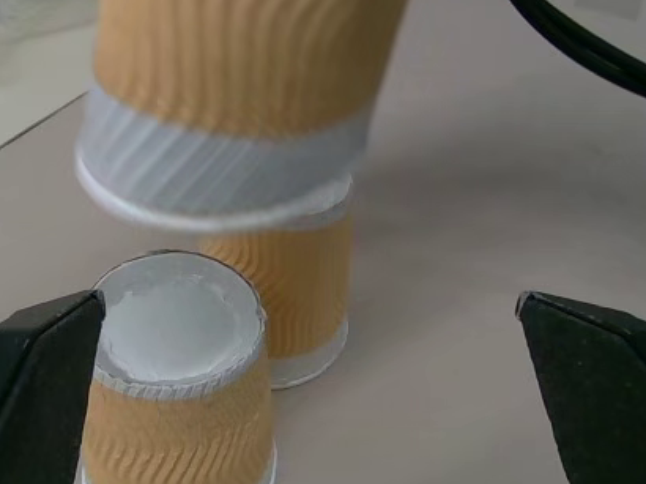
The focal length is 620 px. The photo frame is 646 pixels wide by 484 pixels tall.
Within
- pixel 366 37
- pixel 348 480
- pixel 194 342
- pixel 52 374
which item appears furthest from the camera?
pixel 348 480

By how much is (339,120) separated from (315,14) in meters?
0.026

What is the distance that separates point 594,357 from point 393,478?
0.517 feet

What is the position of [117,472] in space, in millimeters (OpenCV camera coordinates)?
(-59, 67, 173)

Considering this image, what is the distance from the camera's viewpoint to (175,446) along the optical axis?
0.165m

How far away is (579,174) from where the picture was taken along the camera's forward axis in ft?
1.282

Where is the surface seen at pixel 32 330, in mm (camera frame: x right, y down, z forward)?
(-35, 11, 73)

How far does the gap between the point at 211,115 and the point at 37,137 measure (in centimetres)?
27.4

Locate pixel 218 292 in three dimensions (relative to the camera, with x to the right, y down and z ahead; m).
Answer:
(-0.030, 0.015, 0.178)

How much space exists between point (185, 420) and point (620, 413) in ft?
0.369

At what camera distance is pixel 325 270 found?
226 millimetres

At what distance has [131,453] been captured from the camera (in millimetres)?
166

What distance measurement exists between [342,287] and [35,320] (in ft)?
0.572

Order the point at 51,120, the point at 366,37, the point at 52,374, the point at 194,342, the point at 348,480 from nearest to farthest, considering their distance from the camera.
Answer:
the point at 52,374 → the point at 366,37 → the point at 194,342 → the point at 348,480 → the point at 51,120

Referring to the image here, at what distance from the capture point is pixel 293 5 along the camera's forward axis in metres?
0.117

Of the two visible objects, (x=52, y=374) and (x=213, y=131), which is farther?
(x=213, y=131)

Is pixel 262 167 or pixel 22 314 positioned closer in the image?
pixel 22 314

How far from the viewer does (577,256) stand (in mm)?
333

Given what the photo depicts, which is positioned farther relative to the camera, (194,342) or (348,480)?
(348,480)

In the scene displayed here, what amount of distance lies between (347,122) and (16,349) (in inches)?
3.61

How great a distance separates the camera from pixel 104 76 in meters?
0.133

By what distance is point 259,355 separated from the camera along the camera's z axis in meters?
0.172

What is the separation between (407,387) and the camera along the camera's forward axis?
0.258m
